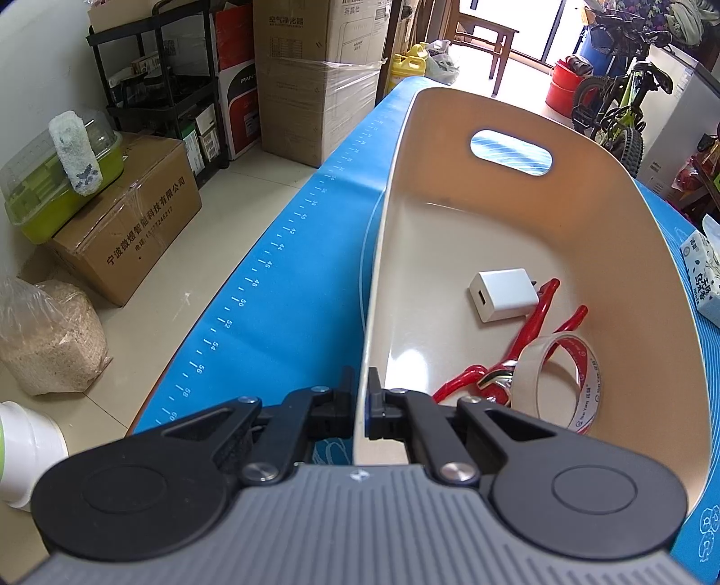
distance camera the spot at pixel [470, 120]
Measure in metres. 0.247 metres
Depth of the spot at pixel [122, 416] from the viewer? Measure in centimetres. 56.2 centimetres
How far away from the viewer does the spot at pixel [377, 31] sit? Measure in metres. 0.811 metres
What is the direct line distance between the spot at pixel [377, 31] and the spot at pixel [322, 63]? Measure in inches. 11.6 inches
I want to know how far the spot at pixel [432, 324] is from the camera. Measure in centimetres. 24.4 centimetres
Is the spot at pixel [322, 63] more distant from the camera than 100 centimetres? no
